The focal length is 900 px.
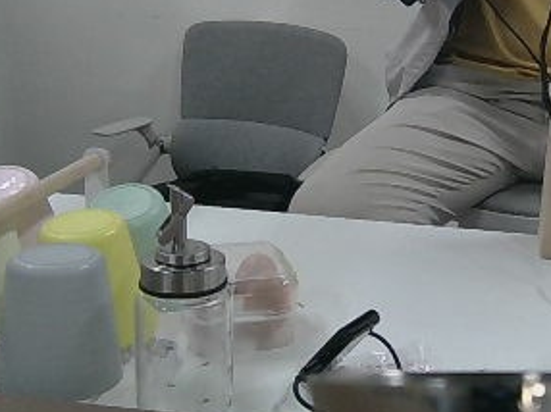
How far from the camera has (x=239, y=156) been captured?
7.246ft

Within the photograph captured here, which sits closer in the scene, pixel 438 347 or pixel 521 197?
pixel 438 347

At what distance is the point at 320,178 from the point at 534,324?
49.1 centimetres

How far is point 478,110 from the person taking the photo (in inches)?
53.36

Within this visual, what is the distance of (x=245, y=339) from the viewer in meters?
0.80

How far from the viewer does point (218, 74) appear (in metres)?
2.26

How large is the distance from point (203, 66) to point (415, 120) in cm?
102.9

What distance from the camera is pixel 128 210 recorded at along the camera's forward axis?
67.4 cm

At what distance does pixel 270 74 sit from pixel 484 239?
1.21 metres

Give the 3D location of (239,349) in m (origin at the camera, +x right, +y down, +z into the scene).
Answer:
(-0.030, 0.126, 0.798)

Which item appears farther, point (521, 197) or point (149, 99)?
point (149, 99)

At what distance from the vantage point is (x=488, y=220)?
4.444 ft

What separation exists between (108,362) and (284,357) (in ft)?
0.81

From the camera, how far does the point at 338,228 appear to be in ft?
3.71

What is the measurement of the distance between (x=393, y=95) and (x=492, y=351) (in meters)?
0.70

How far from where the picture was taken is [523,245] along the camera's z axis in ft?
3.53

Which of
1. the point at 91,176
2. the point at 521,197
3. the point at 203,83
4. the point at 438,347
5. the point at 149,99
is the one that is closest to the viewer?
the point at 91,176

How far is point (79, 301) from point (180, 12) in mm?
1903

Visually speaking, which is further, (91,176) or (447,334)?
(447,334)

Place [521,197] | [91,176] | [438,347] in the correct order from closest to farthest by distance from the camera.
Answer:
1. [91,176]
2. [438,347]
3. [521,197]

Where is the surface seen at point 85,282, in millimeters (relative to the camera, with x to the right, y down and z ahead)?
(-111, 45, 556)

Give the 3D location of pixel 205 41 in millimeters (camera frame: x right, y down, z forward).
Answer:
(-169, -405, 2256)

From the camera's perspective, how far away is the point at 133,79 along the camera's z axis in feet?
8.02
